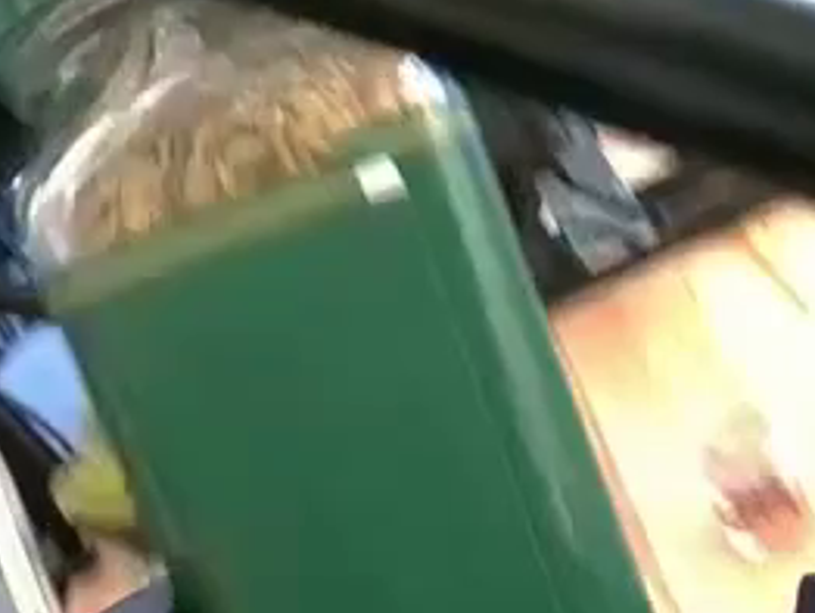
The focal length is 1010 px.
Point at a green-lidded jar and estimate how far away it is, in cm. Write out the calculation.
Pixel: (297, 309)
Endpoints: (154, 543), (566, 392)
Size in pixels = √((566 - 154)² + (543 - 392)²) = 439 px
Actual size ≈ 4.1 cm
Depth = focal length × actual size / size in pixels = 1010 × 4.1 / 439 = 9.4 cm
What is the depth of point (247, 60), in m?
0.09
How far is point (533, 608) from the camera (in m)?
0.09
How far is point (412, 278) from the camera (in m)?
0.09
